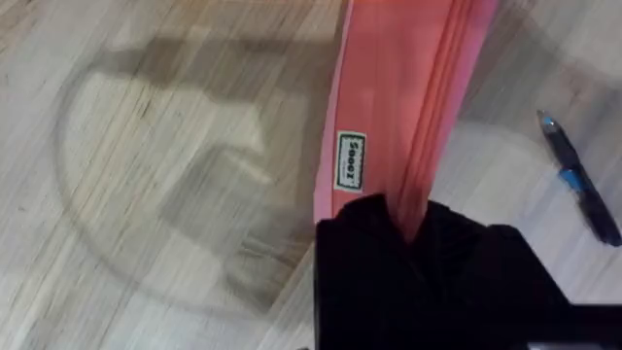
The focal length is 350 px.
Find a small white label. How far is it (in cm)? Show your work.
Location: (351, 161)
Edges: (348, 190), (351, 131)
Size in the image = sqrt((351 - 348)**2 + (190 - 131)**2) = 59 px
True size ~ 3.4 cm
Distance = focal length * true size / size in the image = 350 * 3.4 / 59 = 20.2 cm
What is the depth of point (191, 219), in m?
0.248
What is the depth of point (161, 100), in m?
0.231
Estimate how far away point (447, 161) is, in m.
0.275
